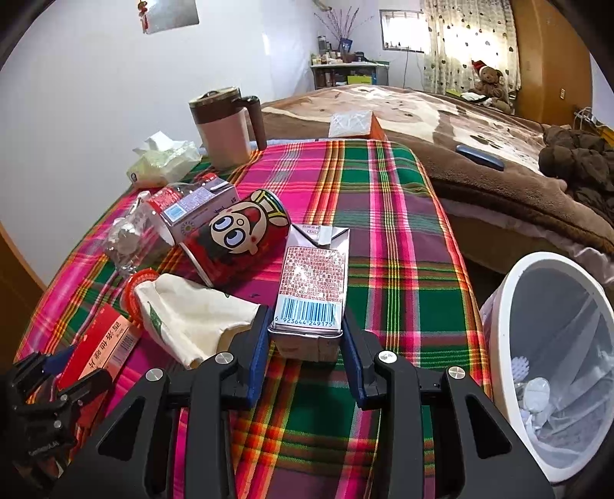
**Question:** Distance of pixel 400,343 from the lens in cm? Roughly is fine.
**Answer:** 14

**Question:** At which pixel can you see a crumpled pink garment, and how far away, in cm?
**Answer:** No crumpled pink garment in this image

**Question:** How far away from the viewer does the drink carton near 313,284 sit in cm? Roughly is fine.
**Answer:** 12

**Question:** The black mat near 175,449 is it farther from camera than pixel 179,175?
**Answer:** Not in view

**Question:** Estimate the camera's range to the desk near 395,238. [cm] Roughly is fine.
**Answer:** 20

